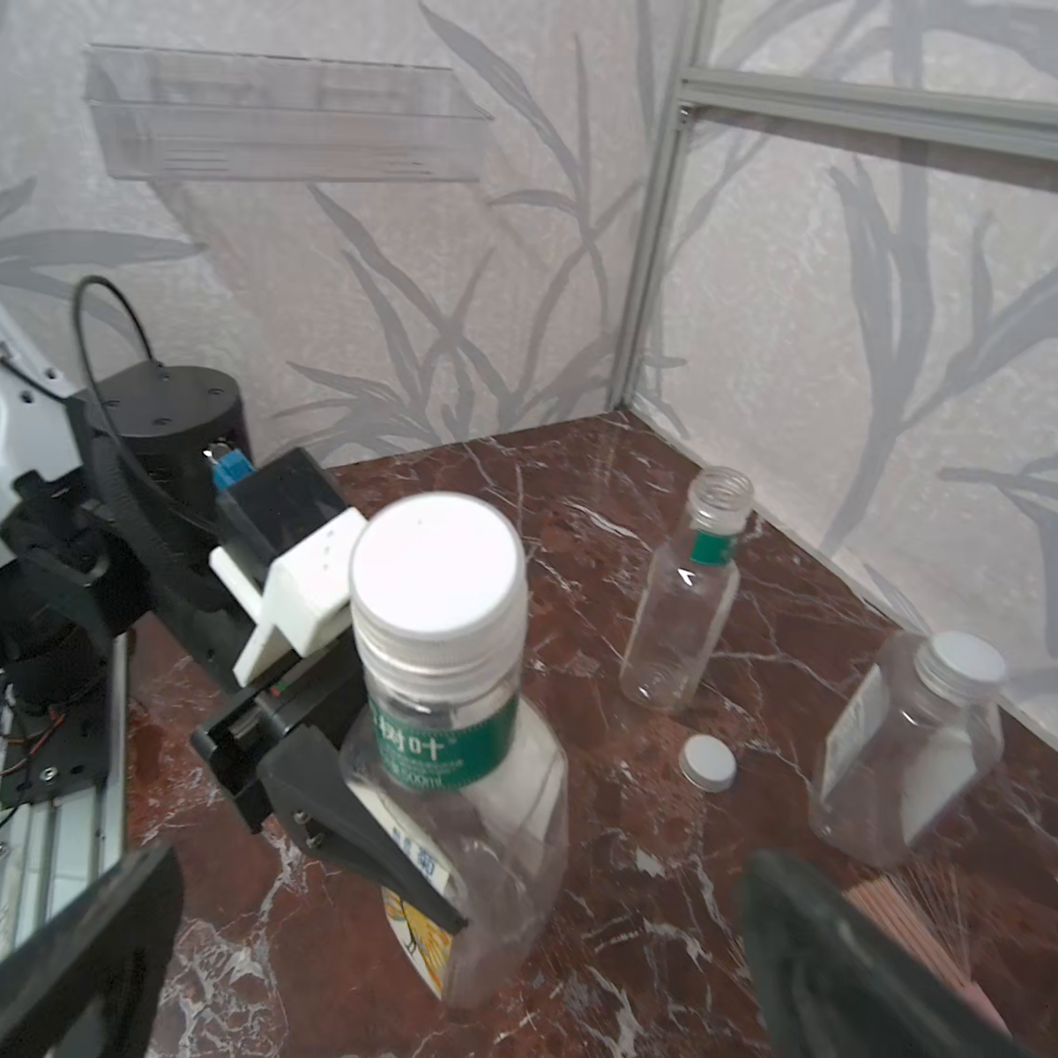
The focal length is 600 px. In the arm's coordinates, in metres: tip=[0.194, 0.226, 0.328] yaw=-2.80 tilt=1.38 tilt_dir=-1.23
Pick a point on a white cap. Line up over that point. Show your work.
White cap: pixel (435, 560)
Going straight down, the gripper lands: below the image
Offset right in the image ≈ -0.006 m
Offset up in the image ≈ 0.056 m
Image right, in the arm's axes = (cos(yaw), sin(yaw)) = (cos(-2.80), sin(-2.80)) = (-0.942, -0.335)
Image up, in the arm's axes = (-sin(yaw), cos(yaw)) = (0.335, -0.942)
Move = offset right × image right + offset up × image up = -0.006 × (-0.942, -0.335) + 0.056 × (0.335, -0.942) = (0.024, -0.051) m
New position = tip + move = (0.194, 0.226) + (0.024, -0.051) = (0.218, 0.175) m
Distance to move = √(0.024² + (-0.051)²) = 0.056 m
Lined up to begin with (within 0.02 m)? 0.056 ≥ 0.02, so no
